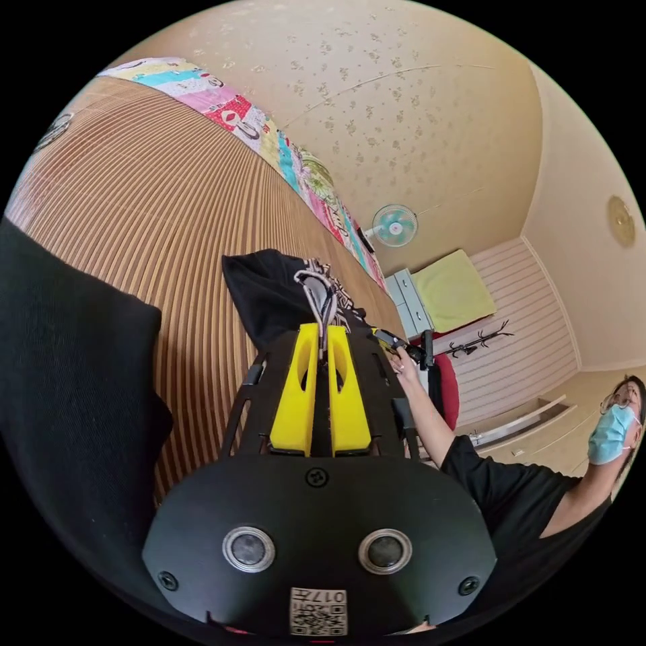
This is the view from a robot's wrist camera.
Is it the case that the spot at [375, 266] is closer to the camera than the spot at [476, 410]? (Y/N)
Y
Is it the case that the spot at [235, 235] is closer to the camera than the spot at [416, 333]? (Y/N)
Y
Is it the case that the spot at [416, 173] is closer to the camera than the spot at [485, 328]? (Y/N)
Y
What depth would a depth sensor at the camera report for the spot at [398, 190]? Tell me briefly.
The estimated depth of the spot at [398, 190] from the camera is 1.26 m.
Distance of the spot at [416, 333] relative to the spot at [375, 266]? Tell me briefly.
The spot at [375, 266] and the spot at [416, 333] are 1.12 m apart.
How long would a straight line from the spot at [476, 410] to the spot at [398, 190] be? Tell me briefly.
The spot at [476, 410] and the spot at [398, 190] are 2.69 m apart.
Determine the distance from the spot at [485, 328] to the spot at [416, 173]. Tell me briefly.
The distance of the spot at [485, 328] from the spot at [416, 173] is about 2.01 m.
